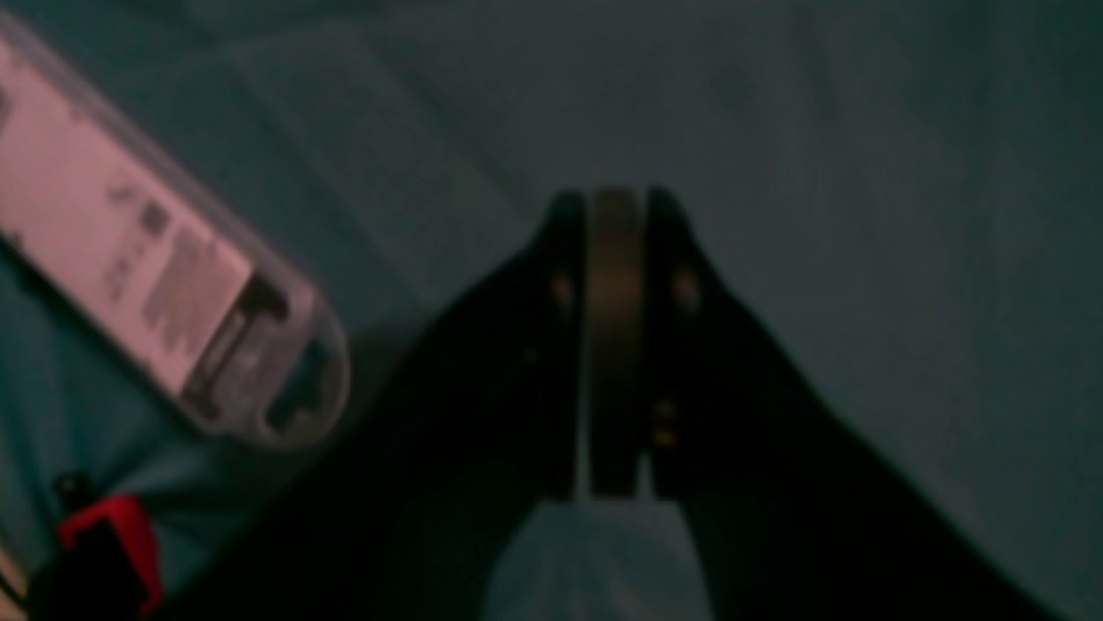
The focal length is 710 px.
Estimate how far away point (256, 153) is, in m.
0.186
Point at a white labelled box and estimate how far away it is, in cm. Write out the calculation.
Position in the image: (119, 235)
Edge pixels: (72, 305), (188, 175)
Size in pixels = √((188 − 72)² + (305 − 175)²) = 174 px
Real size ≈ 4.8 cm
Depth = focal length × real size / size in pixels = 710 × 4.8 / 174 = 19.6 cm
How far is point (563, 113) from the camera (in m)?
0.157
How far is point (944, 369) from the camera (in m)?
0.140
